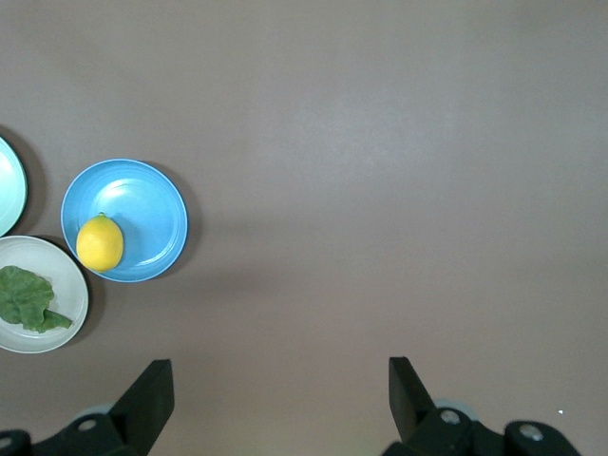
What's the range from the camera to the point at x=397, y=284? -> roughly 63.8 centimeters
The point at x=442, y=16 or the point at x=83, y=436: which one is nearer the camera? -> the point at x=83, y=436
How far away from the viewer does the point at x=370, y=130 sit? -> roughly 60.1 centimeters
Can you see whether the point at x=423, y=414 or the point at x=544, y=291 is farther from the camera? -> the point at x=544, y=291
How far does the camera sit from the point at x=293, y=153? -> roughly 60.4 centimeters
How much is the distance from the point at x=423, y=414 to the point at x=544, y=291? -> roughly 66.0 centimeters
